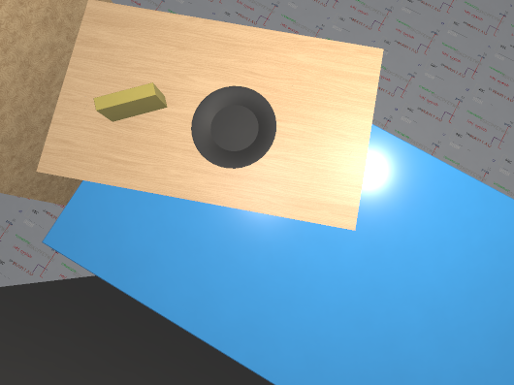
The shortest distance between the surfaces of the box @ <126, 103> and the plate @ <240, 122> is 7cm.
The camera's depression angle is 81 degrees.
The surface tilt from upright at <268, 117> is 77 degrees.
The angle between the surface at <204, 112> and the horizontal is 14 degrees.
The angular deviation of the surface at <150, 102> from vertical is 0 degrees.
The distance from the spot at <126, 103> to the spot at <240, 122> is 23cm.
